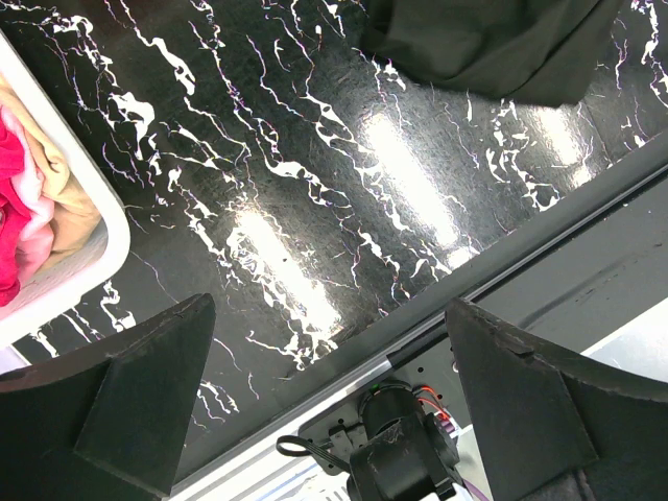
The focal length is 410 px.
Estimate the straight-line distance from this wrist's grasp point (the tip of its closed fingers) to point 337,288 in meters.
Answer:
0.257

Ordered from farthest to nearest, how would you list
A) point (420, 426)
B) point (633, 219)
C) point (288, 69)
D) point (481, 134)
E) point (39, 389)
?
1. point (633, 219)
2. point (481, 134)
3. point (288, 69)
4. point (420, 426)
5. point (39, 389)

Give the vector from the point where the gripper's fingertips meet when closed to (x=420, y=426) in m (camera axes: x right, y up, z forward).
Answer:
(0.068, -0.116, 0.170)

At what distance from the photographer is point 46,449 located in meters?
0.063

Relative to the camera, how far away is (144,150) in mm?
361

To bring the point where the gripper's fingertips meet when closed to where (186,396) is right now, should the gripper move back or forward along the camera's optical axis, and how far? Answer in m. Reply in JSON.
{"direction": "back", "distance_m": 0.027}

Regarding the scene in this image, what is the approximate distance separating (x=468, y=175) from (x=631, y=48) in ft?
0.623

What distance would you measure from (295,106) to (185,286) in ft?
0.651

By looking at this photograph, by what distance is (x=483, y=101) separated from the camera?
14.81 inches

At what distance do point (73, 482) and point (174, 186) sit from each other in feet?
1.085

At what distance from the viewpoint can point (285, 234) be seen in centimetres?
38.9

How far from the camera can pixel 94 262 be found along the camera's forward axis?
28.0 cm

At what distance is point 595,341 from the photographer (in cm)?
43.9

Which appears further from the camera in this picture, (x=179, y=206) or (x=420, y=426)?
(x=179, y=206)

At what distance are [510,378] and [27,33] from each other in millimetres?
434

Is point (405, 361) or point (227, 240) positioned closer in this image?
point (227, 240)

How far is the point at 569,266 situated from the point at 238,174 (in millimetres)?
345

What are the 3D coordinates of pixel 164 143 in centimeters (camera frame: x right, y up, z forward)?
(-15.3, 9.9, 36.1)

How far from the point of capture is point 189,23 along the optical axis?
341 millimetres

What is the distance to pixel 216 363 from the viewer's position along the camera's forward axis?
41.3 centimetres

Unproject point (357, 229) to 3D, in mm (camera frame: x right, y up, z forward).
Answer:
(21, 24, 394)

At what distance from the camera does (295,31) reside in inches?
13.75

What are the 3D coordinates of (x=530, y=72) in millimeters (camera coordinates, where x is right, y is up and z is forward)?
(180, 168, 371)

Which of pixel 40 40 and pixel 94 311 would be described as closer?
pixel 40 40

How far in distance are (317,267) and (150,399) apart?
302 mm

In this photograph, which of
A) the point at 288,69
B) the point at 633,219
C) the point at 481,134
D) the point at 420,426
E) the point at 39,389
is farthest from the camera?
the point at 633,219

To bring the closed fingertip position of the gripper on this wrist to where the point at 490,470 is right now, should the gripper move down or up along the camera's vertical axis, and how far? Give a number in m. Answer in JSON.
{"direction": "down", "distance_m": 0.040}
